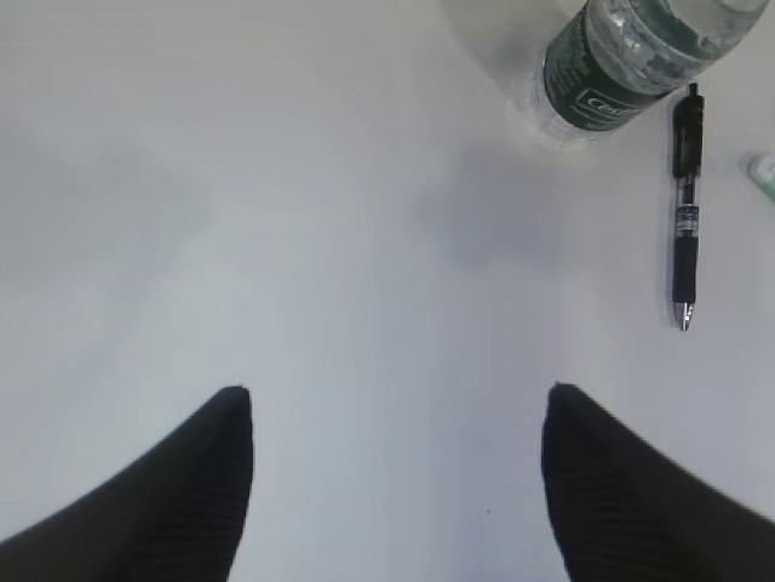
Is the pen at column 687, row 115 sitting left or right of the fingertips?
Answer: right
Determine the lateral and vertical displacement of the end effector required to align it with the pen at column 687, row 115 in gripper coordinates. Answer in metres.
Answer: right by 0.173, up by 0.031
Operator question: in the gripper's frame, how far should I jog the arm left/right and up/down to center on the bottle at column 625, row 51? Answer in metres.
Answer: right by 0.098, up by 0.068
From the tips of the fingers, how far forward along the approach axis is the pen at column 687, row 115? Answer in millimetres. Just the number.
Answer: 265
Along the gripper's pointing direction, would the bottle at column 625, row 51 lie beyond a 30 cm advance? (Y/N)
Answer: N.
